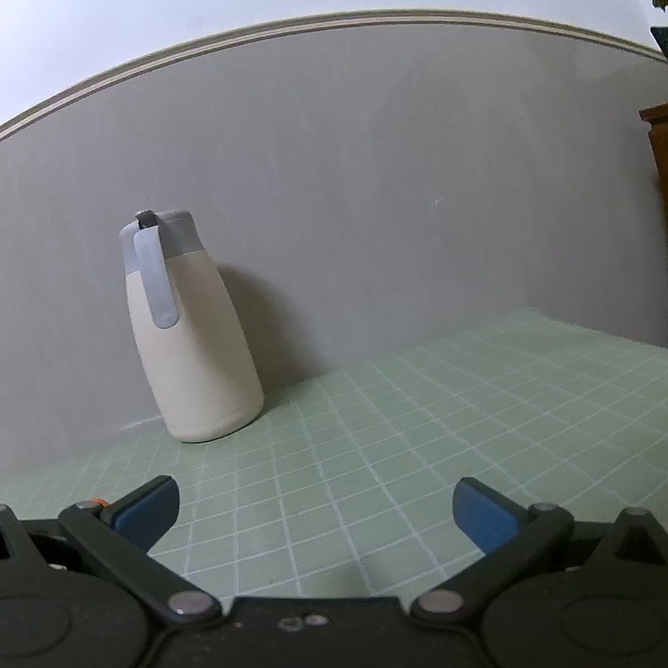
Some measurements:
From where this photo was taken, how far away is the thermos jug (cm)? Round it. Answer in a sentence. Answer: The camera sees the thermos jug at a depth of 44 cm.
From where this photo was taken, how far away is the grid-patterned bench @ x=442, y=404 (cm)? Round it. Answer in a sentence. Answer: The camera sees the grid-patterned bench at a depth of 40 cm.
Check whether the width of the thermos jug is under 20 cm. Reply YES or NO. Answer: YES
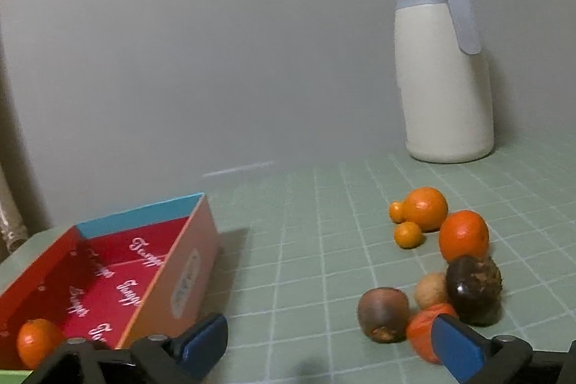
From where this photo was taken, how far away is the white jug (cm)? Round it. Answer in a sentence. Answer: The camera sees the white jug at a depth of 41 cm.
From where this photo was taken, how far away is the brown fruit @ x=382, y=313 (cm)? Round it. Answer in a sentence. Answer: The camera sees the brown fruit @ x=382, y=313 at a depth of 20 cm.
